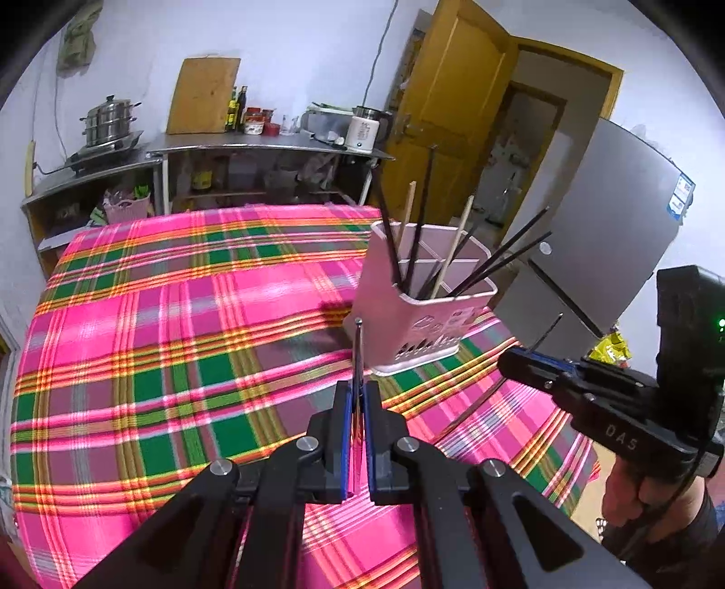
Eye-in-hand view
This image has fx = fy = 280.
Depth of the spot at pixel (452, 354) minus depth of the spot at pixel (143, 366)? Roughly is fine. Say it as you would aloud.
one hundred forty-one millimetres
Between the spot at pixel (393, 180) and the spot at pixel (329, 470), which is at greater depth?
the spot at pixel (393, 180)
whats closer to the camera the spot at pixel (529, 282) or the spot at pixel (495, 172)
the spot at pixel (529, 282)
How far is the spot at pixel (275, 165) from where the picture was taken? Roughly is fine. Say it as you would aloud.
one thousand three hundred fifty-eight millimetres
